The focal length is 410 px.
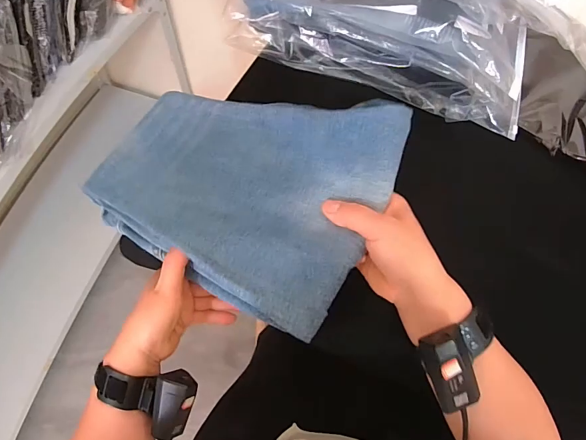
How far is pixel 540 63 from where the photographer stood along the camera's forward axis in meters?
0.561

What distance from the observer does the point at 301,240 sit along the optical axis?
35.0 centimetres

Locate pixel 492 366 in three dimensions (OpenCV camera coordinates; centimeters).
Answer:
(16.8, 12.5, 29.9)

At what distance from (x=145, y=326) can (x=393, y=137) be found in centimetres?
27.4

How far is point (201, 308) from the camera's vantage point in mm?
409

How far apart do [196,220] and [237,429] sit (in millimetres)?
340

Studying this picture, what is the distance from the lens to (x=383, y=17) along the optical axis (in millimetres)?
427

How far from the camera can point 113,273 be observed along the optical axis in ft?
3.590

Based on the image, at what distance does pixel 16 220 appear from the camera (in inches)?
39.28

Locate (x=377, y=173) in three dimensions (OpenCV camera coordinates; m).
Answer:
(0.073, -0.039, 0.348)

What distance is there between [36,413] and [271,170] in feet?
3.412

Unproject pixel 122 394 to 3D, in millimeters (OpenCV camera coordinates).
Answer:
(-150, 160, 323)

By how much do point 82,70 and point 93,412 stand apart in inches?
27.86

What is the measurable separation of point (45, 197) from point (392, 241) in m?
1.037

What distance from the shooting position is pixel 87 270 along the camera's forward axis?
1026mm

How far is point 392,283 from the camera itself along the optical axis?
13.06 inches

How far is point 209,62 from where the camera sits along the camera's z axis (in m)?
1.123
